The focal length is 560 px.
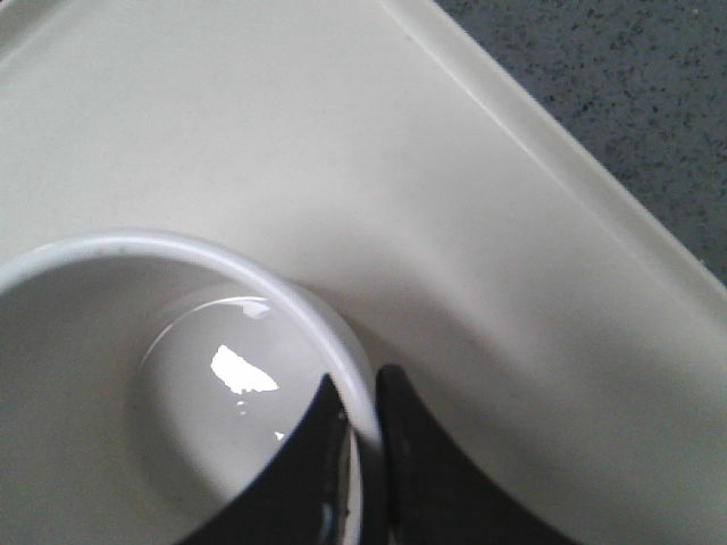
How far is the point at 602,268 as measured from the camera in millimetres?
184

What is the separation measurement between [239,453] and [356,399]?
0.292ft

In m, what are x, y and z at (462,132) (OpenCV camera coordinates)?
(0.035, -0.044, 0.193)

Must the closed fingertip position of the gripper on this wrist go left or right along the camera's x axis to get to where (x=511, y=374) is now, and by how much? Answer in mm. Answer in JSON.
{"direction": "right", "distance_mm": 46}

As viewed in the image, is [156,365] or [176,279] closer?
[176,279]

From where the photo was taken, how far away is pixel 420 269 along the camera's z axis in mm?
189

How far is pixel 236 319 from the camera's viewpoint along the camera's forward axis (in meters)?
0.174

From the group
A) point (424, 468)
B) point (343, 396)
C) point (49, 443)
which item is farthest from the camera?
point (49, 443)

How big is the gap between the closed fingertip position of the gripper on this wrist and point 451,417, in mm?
74

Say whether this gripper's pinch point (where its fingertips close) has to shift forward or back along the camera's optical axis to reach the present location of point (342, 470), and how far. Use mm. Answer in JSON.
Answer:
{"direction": "back", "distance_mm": 36}

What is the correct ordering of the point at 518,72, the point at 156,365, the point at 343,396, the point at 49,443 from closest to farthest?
the point at 343,396
the point at 49,443
the point at 156,365
the point at 518,72

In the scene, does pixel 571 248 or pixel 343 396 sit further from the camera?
pixel 571 248

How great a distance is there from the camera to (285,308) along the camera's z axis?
0.345 feet

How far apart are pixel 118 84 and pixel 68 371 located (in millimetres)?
111

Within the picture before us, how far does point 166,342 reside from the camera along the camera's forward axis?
0.174m

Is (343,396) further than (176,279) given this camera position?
No

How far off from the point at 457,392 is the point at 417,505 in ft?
0.386

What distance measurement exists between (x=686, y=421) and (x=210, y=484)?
14.8 cm

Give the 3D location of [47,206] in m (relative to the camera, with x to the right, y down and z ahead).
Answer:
(-0.111, -0.019, 0.201)

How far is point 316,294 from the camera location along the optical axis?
0.189 meters

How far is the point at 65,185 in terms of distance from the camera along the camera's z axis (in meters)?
0.201

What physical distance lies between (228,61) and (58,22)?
0.066 metres

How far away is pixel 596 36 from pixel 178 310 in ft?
0.553

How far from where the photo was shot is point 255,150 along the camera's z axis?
0.650 feet

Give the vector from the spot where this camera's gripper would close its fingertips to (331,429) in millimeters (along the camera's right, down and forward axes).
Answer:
(-8, -5, -28)

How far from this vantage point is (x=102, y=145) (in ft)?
0.663

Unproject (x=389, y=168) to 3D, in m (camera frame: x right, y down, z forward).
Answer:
(0.010, -0.032, 0.194)
